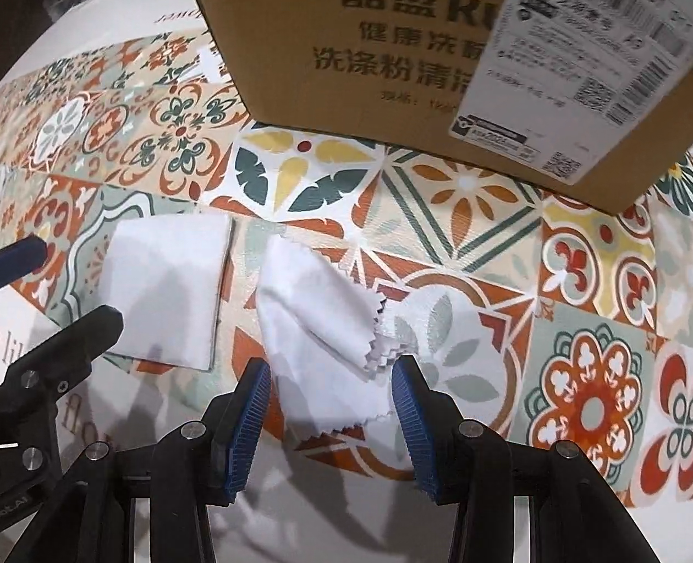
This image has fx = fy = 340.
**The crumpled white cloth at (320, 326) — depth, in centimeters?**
About 13.1 centimeters

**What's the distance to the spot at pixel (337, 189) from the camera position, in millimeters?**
About 166 millimeters

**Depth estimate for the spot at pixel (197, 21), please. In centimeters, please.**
About 24.7 centimeters

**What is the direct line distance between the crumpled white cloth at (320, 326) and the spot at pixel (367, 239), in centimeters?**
About 4.9 centimeters

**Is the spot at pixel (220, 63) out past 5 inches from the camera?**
Yes

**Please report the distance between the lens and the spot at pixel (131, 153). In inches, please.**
About 7.5 inches

